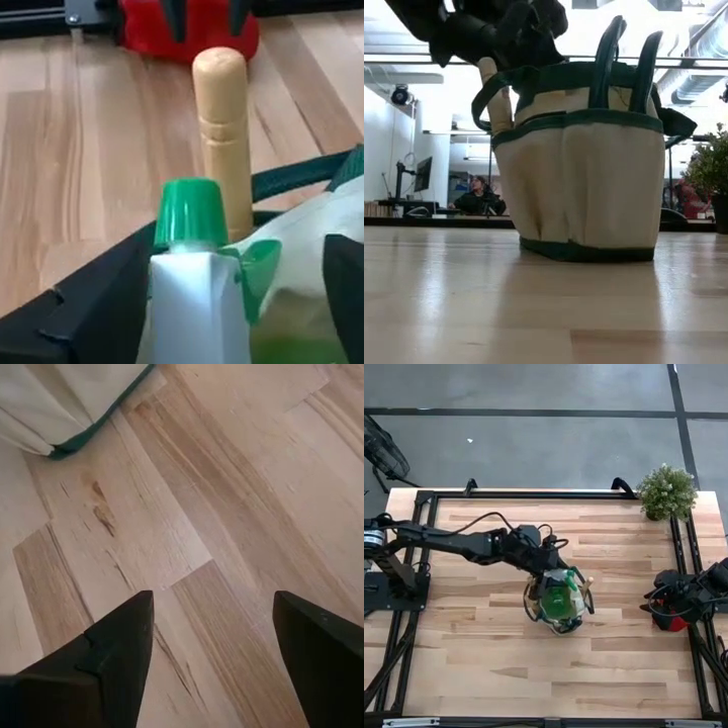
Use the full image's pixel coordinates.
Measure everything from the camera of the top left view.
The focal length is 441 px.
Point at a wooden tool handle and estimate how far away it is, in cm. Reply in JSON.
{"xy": [222, 116], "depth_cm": 14.2}
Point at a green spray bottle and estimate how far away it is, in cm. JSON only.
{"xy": [193, 279], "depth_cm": 9.1}
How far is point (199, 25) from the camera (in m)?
0.40
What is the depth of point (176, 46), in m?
0.41
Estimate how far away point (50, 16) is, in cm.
45.3
